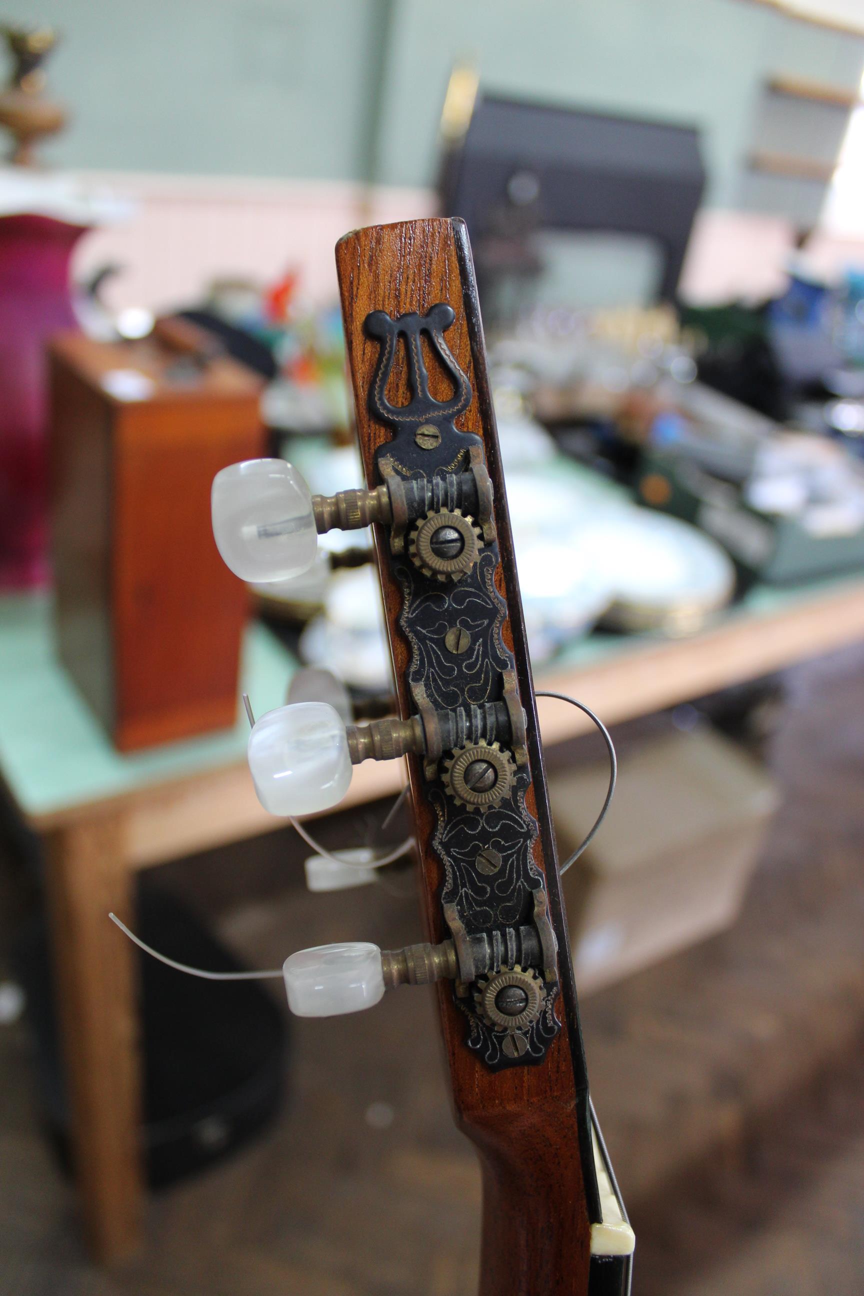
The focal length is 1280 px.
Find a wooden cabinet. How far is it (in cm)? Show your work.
Position in the image: (148, 532)
Endpoints: (140, 341), (156, 741)
Span in pixels = √((156 − 140)² + (741 − 341)²) = 400 px
Real span ≈ 43.5 cm
Depth = focal length × real span ÷ span in pixels = 1280 × 43.5 ÷ 400 = 139.2 cm
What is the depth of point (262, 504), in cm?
68.6
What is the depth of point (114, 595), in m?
1.365
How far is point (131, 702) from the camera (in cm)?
146.3
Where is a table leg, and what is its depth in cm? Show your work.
Position in the image: (97, 1025)
Endpoints: (86, 819), (113, 1259)
Span in pixels = √((113 − 86)² + (1259 − 819)²) = 441 px
Real span ≈ 57.2 cm
Depth = focal length × real span ÷ span in pixels = 1280 × 57.2 ÷ 441 = 166.0 cm
